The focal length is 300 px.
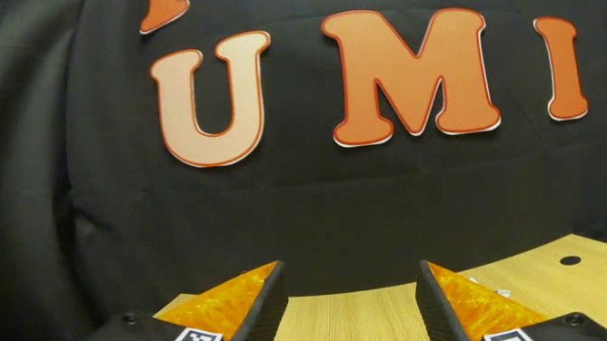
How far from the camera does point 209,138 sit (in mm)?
558

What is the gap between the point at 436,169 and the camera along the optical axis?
1.652 ft

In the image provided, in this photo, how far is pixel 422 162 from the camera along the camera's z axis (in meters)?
0.505

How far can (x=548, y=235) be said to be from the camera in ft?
1.617

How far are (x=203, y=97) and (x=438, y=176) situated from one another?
0.496 metres

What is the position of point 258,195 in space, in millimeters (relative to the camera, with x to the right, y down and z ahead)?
(-88, 56, 559)

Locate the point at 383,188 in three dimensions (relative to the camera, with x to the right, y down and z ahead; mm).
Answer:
(146, 39, 524)

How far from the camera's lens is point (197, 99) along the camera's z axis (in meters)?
0.554

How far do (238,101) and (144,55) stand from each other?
0.294m

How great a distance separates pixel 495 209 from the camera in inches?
19.71

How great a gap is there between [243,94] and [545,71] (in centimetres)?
65.7

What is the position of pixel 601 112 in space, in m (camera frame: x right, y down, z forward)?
(0.736, -0.148, 0.422)

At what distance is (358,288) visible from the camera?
1.851ft

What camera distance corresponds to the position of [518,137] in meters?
0.470

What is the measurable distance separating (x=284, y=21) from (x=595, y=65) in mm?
790

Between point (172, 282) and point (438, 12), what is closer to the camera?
point (438, 12)

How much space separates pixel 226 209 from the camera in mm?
574

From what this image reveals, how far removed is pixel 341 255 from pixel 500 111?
462 mm

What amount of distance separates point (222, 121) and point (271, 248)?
0.302 metres
